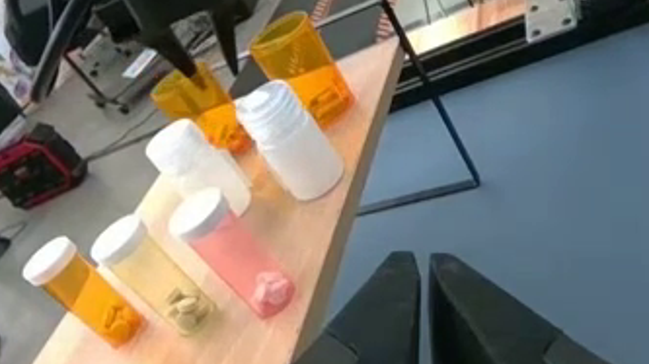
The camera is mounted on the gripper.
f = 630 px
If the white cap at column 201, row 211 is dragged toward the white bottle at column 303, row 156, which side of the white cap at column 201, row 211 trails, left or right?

left

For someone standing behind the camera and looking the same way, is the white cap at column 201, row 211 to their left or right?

left

